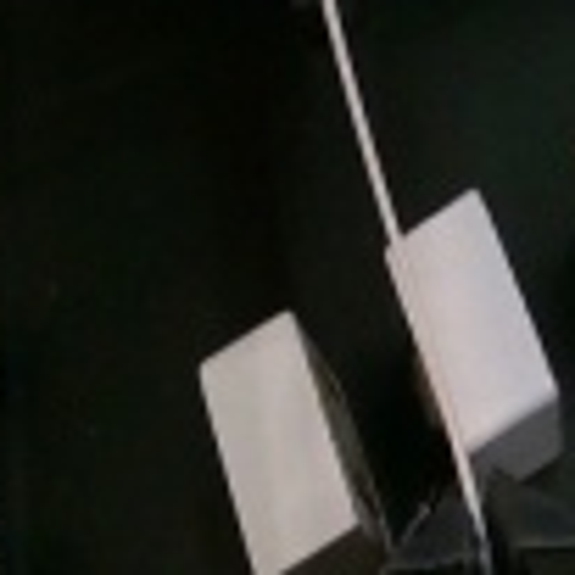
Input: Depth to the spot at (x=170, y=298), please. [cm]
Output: Approximately 24.7 cm.
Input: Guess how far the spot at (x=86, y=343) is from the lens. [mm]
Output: Looks like 250 mm.
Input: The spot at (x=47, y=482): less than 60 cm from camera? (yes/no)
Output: yes
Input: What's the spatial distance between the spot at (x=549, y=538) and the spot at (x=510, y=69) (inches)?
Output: Roughly 5.7 in in a straight line.
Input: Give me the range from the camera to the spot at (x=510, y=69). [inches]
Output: The spot at (x=510, y=69) sits about 9.4 in away.
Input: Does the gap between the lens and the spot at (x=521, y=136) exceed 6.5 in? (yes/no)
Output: yes
